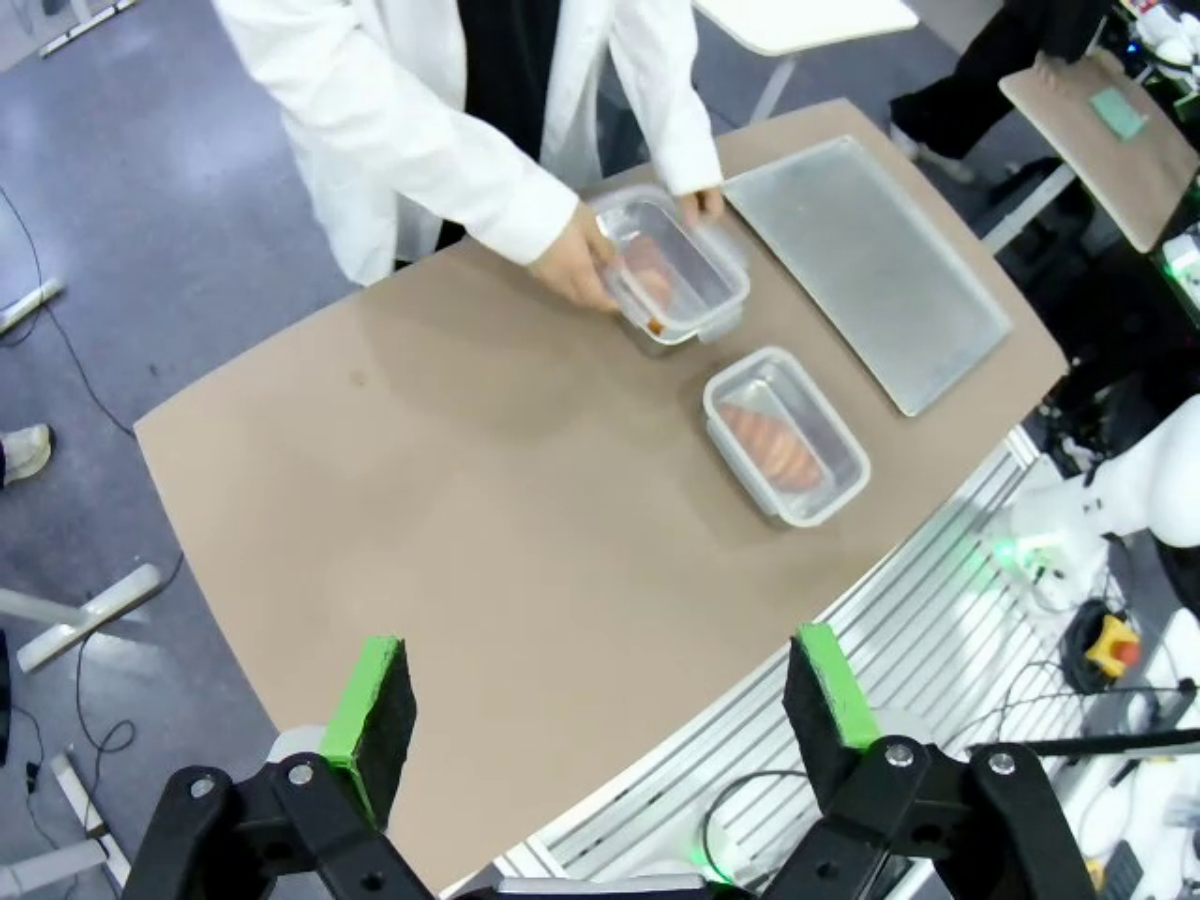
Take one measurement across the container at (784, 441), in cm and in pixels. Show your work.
Real span ≈ 19.3 cm
Edge pixels: (729, 367), (836, 510)
Span in the image = √((836 − 729)² + (510 − 367)²) = 179 px
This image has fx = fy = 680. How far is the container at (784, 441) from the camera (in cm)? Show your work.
Distance from the camera = focal length × real span / span in the image = 680 × 19.3 / 179 = 73.3 cm
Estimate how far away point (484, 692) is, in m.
0.627
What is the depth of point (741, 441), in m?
0.749
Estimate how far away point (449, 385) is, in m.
0.722
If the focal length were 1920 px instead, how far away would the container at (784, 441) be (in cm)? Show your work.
Distance from the camera = focal length × real span / span in the image = 1920 × 19.3 / 179 = 207.0 cm
